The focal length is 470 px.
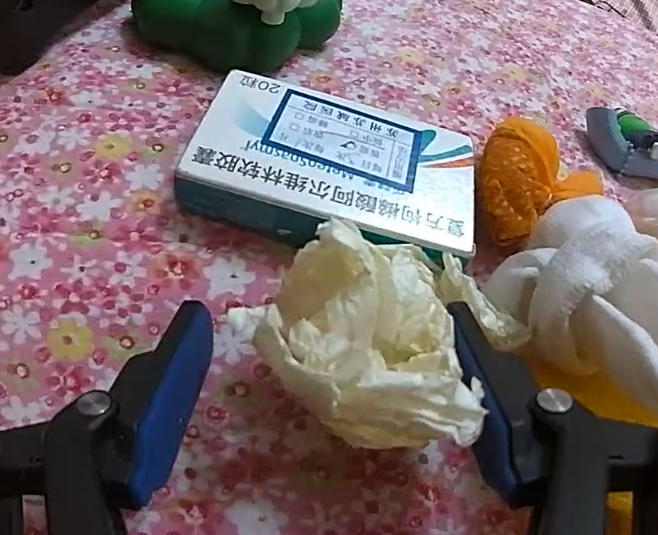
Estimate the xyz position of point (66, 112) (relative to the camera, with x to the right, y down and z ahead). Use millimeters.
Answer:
(-97, -53, 146)

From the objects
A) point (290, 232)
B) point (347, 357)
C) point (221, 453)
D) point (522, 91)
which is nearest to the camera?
point (347, 357)

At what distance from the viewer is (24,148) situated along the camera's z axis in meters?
0.135

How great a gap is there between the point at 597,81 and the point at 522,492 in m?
0.261

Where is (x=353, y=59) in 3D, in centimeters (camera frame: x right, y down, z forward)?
(1.1, -9.2, 19.4)

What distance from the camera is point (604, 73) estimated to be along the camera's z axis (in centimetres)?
24.6

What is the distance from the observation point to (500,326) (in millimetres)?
116

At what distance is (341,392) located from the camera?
0.282 feet

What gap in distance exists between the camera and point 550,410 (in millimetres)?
76

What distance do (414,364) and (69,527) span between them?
2.74 inches

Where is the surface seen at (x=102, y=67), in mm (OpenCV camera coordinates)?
(-92, -77, 160)

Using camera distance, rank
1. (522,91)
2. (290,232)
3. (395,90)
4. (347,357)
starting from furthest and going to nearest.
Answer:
(522,91) > (395,90) > (290,232) > (347,357)

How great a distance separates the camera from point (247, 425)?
115mm

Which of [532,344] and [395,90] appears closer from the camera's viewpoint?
[532,344]

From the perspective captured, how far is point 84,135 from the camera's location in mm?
143

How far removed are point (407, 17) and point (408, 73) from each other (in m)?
0.051

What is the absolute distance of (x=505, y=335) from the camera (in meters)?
0.114

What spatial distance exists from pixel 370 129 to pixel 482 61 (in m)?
0.112

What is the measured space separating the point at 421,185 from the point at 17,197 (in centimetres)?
12.9

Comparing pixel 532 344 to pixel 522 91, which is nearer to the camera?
pixel 532 344

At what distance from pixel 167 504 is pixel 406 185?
110 mm

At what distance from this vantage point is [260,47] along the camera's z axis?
16.6 cm

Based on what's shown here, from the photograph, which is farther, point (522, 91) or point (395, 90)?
point (522, 91)
